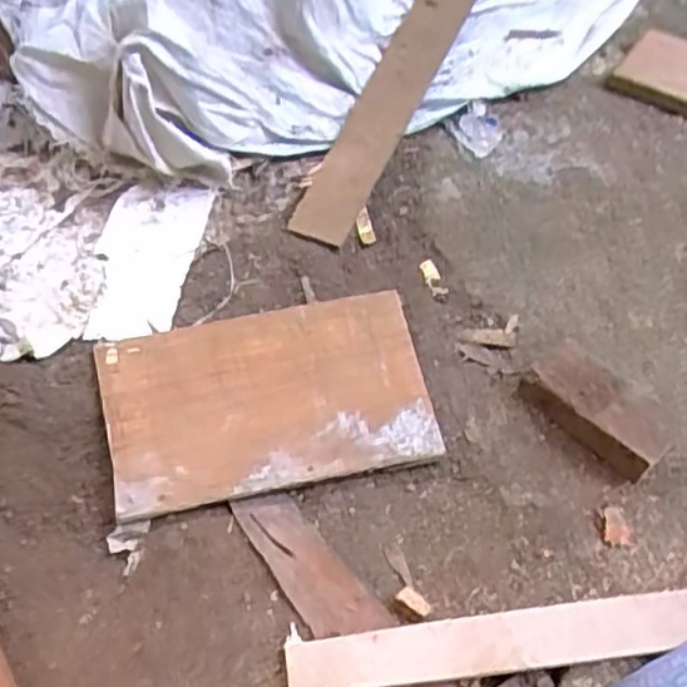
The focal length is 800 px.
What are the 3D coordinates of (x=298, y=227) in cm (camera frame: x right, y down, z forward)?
(-4.4, -11.4, 79.1)

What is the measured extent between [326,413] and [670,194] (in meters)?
0.430

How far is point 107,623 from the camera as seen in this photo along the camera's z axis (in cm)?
57.2

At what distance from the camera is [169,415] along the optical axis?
2.136 ft

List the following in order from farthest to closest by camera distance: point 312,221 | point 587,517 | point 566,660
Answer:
point 312,221
point 587,517
point 566,660

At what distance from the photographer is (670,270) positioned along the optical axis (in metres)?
0.761

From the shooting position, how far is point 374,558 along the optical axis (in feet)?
1.944

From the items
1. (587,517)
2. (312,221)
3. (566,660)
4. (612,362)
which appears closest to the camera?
(566,660)

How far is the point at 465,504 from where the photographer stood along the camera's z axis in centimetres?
62.2

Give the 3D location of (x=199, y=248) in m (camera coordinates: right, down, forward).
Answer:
(-0.140, -0.092, 0.776)

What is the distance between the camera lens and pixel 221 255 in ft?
2.540

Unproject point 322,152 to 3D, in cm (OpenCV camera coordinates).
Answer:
(-2.3, -20.5, 87.0)

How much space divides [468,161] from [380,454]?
0.369 m

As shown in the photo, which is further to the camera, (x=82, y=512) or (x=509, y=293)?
(x=509, y=293)

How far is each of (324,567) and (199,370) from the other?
0.653ft

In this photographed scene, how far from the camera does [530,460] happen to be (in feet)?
2.092

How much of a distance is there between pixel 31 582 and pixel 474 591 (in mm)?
335

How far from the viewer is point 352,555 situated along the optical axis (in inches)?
23.51

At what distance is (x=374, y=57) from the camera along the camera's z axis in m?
0.941

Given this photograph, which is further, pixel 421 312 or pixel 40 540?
pixel 421 312

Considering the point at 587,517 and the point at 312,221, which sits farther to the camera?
the point at 312,221

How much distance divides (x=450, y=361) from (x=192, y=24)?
1.445ft

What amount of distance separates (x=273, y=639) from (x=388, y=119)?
22.02 inches
